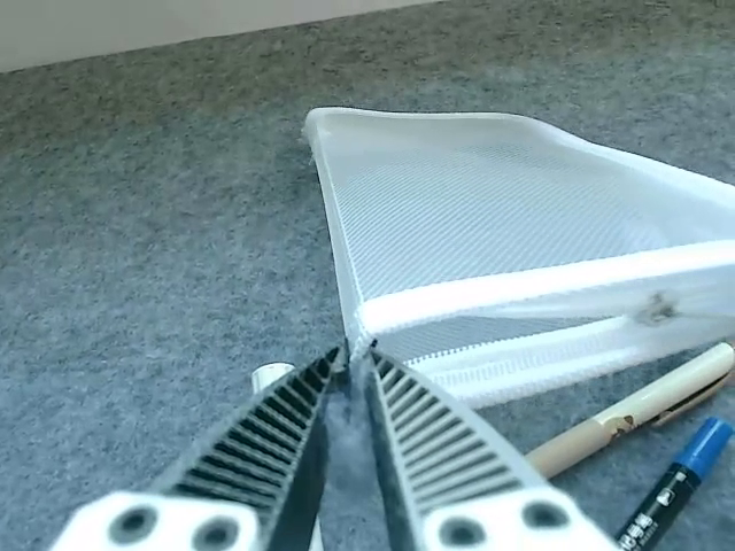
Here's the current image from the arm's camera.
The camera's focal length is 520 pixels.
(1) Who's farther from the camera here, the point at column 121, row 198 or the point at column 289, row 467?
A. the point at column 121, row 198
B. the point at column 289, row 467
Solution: A
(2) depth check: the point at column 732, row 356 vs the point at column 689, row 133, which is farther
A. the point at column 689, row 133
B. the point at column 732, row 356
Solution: A
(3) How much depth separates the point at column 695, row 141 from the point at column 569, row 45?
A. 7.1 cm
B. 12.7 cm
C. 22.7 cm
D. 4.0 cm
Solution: A
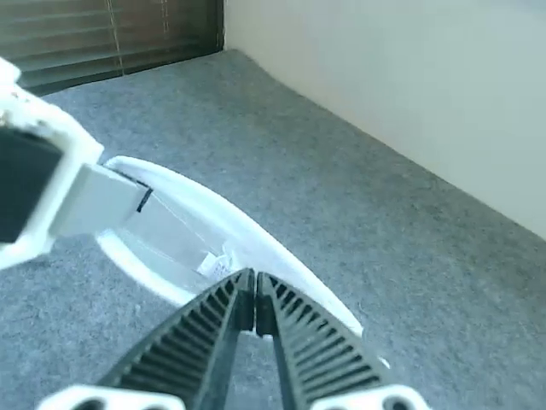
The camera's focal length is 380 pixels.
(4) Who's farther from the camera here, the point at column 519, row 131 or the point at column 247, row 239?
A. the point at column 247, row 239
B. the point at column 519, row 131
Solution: B
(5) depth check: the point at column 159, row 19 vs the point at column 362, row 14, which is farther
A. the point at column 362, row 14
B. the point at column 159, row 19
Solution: B
